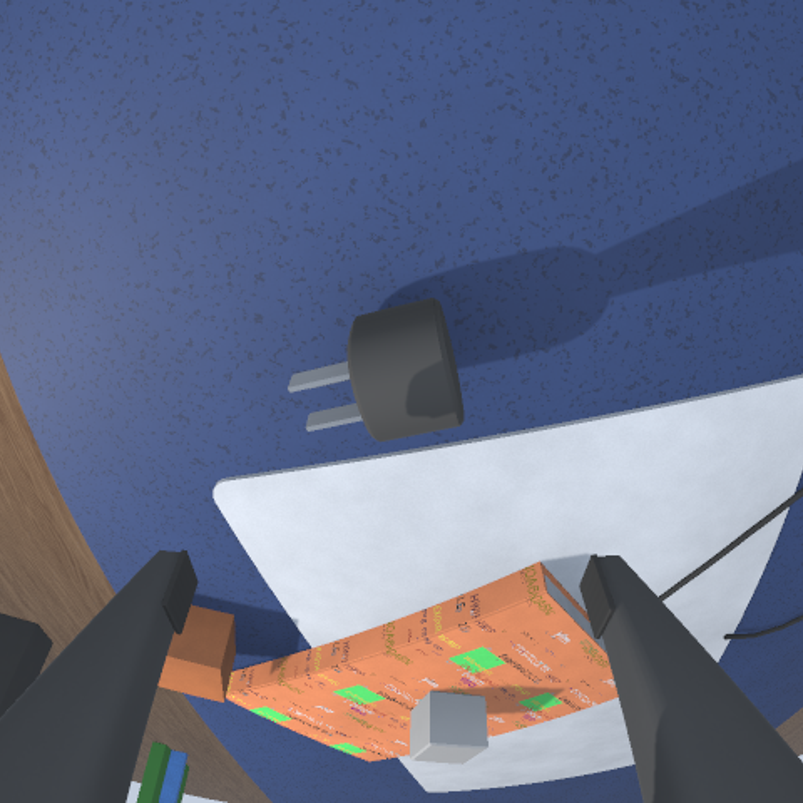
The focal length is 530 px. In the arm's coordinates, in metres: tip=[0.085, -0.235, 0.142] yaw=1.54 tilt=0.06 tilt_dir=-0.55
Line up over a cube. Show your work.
Cube: at (449, 728)
Going straight down, the gripper lands at: (395, 436)
Error right in the image ≈ 0.029 m
Error up in the image ≈ -0.174 m
Image right, in the arm's axes = (cos(yaw), sin(yaw)) = (cos(1.54), sin(1.54)) = (0.031, 1.000)
Image up, in the arm's axes = (-sin(yaw), cos(yaw)) = (-1.000, 0.031)
Move = error right * image right + error up * image up = 0.029 * (0.031, 1.000) + (-0.174) * (-1.000, 0.031) = (0.175, 0.024) m
New position = tip + move = (0.085, -0.235) + (0.175, 0.024) = (0.260, -0.211) m
Distance to move = sqrt(0.175^2 + 0.024^2) = 0.177 m
Lined up to begin with (within 0.02 m)? 0.177 >= 0.02, so no
